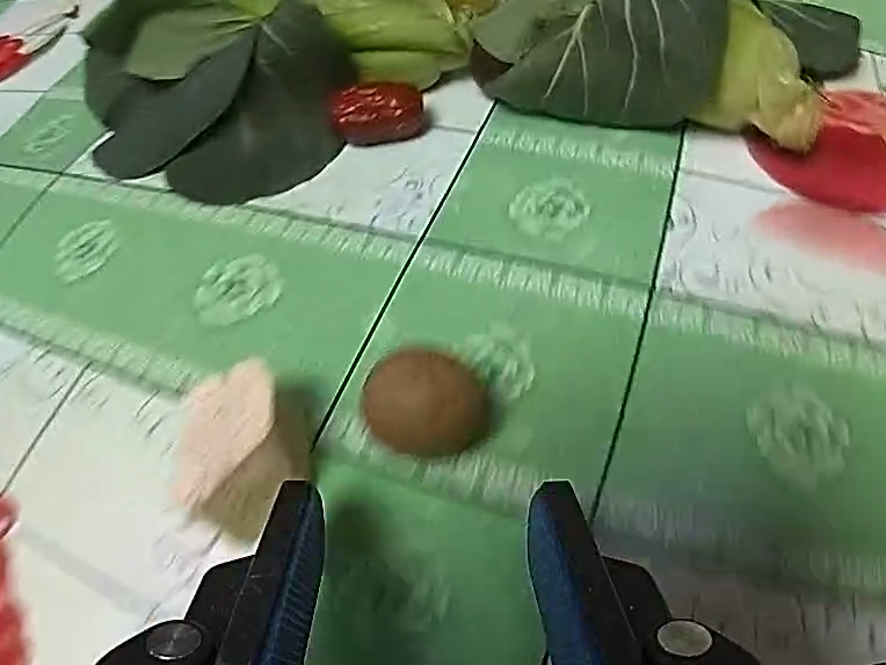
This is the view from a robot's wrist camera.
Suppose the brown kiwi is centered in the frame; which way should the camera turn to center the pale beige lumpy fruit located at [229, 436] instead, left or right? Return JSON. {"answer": "left"}
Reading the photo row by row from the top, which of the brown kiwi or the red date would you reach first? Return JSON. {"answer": "the red date"}
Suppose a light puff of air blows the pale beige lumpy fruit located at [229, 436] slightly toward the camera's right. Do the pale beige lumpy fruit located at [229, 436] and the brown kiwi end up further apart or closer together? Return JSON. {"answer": "closer together"}
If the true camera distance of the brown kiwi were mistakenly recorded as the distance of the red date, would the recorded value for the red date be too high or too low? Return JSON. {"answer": "too low"}
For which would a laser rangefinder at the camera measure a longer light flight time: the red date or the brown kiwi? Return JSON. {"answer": "the red date"}
